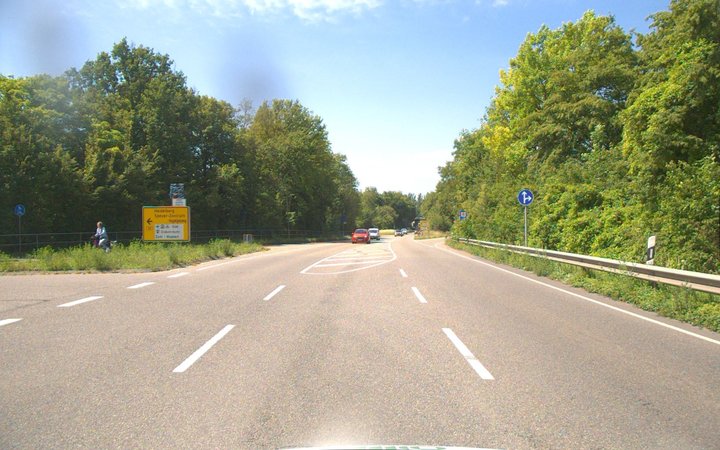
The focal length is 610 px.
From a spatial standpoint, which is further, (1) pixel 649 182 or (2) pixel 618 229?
(2) pixel 618 229

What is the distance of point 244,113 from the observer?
63.7m

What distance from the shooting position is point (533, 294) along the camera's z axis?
13443 millimetres

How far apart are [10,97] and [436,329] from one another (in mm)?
35535

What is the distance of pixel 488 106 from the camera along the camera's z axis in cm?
4424

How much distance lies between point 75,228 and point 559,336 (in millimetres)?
36305

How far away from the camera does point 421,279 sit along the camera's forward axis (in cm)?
1681

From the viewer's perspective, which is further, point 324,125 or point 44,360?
point 324,125

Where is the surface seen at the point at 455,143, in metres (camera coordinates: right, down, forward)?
(9.24, -7.75, 62.76)

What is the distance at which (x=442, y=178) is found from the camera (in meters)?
65.7

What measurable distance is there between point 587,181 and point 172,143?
3778 centimetres

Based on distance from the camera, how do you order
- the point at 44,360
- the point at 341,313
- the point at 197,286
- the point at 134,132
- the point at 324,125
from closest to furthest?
1. the point at 44,360
2. the point at 341,313
3. the point at 197,286
4. the point at 134,132
5. the point at 324,125

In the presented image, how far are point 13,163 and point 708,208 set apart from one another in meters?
34.7

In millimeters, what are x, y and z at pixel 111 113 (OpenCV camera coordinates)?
(-19094, -7757, 45441)

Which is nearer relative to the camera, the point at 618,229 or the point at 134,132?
the point at 618,229

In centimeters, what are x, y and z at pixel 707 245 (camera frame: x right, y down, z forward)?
(736, 49, 1304)

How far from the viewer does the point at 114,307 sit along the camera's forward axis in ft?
35.0

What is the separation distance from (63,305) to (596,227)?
17159 mm

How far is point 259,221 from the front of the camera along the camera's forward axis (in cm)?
6143

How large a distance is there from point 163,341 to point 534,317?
5.87 meters

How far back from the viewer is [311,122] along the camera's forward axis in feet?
232

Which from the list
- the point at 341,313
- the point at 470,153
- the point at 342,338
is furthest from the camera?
the point at 470,153

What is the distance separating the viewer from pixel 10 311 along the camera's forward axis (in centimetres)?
1016
